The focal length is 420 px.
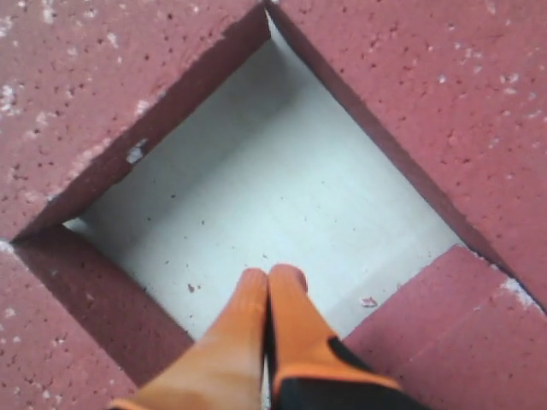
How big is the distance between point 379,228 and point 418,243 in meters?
0.02

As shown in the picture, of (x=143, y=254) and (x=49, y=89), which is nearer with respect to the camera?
(x=49, y=89)

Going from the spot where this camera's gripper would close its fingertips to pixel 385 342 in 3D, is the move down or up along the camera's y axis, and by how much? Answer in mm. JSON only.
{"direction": "down", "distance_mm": 27}

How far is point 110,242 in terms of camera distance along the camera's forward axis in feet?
0.64

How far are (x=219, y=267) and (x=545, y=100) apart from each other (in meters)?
0.14

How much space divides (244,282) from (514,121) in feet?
0.31

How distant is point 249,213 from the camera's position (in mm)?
189

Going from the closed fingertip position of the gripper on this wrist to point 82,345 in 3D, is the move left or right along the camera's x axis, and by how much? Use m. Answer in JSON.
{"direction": "left", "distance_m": 0.065}

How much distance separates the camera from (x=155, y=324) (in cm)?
18.1

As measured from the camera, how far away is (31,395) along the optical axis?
0.493 ft

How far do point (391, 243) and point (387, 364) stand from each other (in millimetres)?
55

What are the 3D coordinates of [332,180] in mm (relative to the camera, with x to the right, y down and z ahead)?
(27, -2, 186)

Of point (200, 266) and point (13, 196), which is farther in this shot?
point (200, 266)

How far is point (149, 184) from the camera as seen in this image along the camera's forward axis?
0.627 feet

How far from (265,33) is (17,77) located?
8.8 centimetres

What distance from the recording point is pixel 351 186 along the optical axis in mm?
186

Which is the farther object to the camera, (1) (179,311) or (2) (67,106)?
(1) (179,311)

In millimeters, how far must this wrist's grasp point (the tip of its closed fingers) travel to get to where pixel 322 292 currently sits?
76

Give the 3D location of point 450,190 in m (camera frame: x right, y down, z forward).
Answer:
(0.056, 0.001, 0.133)

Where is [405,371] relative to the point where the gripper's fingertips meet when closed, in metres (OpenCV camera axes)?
(0.045, 0.030, 0.021)

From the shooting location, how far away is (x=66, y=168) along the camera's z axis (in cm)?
13.8

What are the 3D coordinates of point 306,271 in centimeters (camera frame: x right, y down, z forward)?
(1.5, 3.8, 19.0)

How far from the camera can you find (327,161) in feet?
0.61

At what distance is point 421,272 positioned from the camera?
18.4cm

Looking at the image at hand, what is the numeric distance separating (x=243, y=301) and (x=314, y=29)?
84 millimetres
